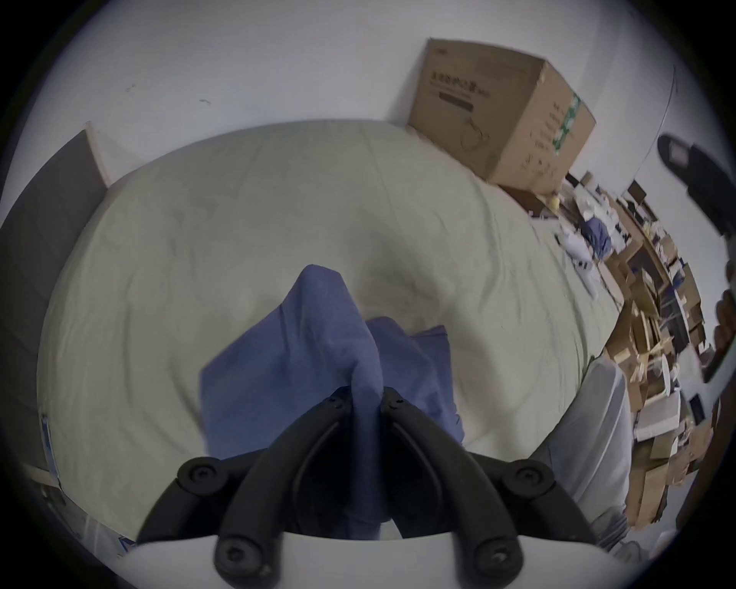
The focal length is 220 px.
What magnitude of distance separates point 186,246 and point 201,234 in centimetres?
3.4

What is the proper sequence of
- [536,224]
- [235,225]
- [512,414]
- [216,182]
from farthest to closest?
1. [536,224]
2. [216,182]
3. [235,225]
4. [512,414]

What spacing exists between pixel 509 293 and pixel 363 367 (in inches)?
13.04

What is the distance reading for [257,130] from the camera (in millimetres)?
602

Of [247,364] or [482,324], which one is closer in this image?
[247,364]

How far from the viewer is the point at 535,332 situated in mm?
295

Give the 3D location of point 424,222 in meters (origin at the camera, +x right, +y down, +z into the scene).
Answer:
(0.105, -0.137, 0.387)

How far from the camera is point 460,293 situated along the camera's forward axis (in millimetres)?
309

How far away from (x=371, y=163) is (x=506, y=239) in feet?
1.243

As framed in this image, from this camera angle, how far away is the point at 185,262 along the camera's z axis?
10.31 inches

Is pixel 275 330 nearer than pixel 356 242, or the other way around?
pixel 275 330

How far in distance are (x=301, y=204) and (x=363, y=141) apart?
0.415m

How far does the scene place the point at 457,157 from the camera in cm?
66.7

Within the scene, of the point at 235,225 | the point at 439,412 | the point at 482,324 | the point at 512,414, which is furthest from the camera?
the point at 235,225

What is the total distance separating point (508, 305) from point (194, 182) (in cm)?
73.0

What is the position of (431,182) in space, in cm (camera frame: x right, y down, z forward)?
(15.9, -28.7, 49.1)

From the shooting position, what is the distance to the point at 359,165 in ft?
1.572

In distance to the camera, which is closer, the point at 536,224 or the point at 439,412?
the point at 439,412

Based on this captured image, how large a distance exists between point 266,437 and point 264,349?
9.3cm

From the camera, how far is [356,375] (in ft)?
0.354

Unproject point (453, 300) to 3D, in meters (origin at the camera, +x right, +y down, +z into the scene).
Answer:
(0.123, 0.007, 0.300)

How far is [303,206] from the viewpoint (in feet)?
1.185

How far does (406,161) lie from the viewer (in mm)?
544
